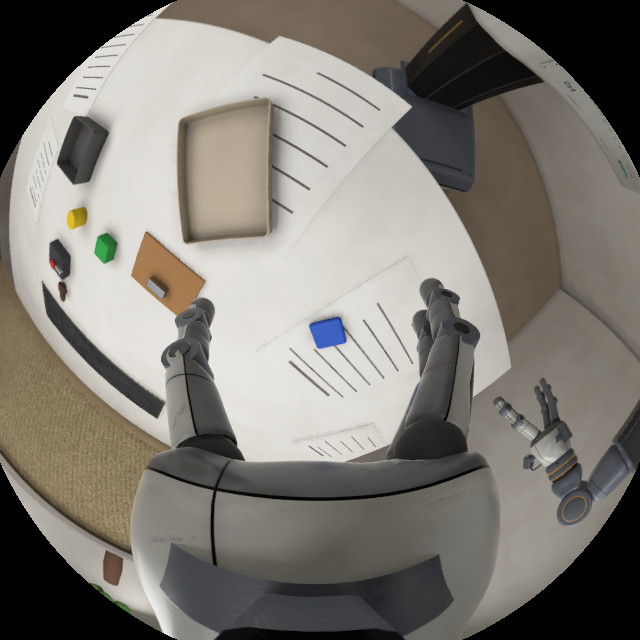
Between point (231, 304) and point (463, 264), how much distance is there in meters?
0.452

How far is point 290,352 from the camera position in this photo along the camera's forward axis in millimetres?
437

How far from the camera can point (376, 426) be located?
624 millimetres

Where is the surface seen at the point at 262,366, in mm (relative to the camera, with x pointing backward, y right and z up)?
(-463, -131, -106)

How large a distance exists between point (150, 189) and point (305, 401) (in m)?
0.603

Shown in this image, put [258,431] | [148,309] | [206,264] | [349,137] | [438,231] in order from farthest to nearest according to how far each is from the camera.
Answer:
[258,431]
[148,309]
[206,264]
[438,231]
[349,137]

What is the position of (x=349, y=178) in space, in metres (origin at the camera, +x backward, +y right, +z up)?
(-0.263, 0.044, 0.210)

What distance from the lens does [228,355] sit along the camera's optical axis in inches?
17.54

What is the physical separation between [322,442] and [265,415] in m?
0.250

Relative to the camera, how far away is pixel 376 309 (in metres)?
0.383

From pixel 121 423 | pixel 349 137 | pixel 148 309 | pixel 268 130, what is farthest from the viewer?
pixel 121 423

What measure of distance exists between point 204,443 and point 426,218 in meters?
0.380

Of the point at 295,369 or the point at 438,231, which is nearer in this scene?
the point at 438,231

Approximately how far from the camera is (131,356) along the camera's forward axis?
46.2 cm

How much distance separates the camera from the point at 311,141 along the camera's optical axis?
0.751 feet

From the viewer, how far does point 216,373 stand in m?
0.480

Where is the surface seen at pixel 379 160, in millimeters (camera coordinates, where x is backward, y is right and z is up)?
(-245, 89, 239)

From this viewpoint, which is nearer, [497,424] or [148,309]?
[148,309]

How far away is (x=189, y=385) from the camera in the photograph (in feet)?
0.198

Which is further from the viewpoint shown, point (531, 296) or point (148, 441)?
point (531, 296)

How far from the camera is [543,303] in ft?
3.928

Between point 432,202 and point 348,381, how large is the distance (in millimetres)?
418

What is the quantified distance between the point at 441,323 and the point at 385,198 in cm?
28.3
